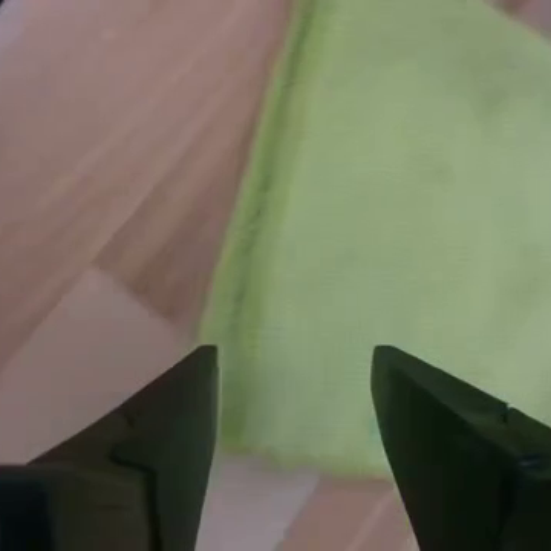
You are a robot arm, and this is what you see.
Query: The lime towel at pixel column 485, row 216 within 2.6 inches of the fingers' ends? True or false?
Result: false
